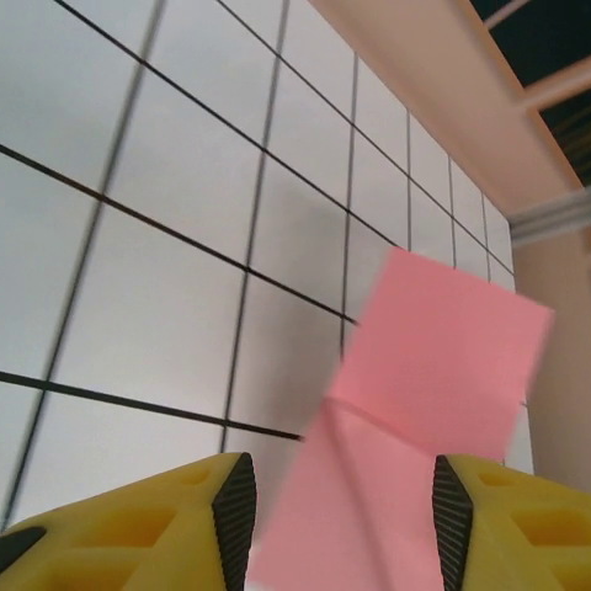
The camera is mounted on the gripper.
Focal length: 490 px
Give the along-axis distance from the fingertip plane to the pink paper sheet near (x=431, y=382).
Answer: roughly 0.135m
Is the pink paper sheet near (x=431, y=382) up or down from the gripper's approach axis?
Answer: down
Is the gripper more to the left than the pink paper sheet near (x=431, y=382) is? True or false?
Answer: true
